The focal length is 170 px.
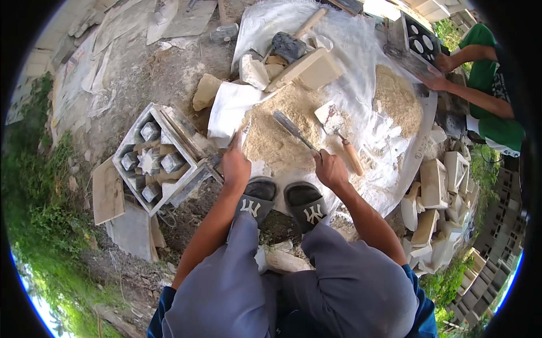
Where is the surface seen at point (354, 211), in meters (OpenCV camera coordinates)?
(0.222, 0.094, 0.398)

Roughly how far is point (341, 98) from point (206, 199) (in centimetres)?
56.1

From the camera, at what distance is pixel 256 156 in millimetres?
524

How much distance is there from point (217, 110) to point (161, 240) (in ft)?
1.738

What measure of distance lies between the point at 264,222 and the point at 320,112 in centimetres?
39.3

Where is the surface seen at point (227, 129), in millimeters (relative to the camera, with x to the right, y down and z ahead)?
(-109, -124, 456)

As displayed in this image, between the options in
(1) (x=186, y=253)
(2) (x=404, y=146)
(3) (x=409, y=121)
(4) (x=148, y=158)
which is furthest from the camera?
(2) (x=404, y=146)

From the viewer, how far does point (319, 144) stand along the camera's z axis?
1.724ft

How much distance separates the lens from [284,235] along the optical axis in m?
0.576

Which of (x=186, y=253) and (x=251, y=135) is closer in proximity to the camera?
(x=186, y=253)

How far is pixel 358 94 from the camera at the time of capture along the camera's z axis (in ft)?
1.532

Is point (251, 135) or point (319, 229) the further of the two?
point (251, 135)

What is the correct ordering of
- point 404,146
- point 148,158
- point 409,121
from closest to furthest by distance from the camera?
point 148,158 → point 409,121 → point 404,146

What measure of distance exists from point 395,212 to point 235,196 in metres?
0.682

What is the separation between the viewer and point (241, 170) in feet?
1.414

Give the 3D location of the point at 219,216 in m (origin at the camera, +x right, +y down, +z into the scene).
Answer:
(-0.106, 0.093, 0.373)

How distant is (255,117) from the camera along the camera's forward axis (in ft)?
1.627

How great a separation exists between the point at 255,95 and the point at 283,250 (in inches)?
20.20

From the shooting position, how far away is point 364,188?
22.05 inches

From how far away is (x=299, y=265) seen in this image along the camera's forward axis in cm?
54.3

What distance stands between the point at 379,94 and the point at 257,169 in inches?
19.84

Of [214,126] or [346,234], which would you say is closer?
[214,126]

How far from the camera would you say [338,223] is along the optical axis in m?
0.581
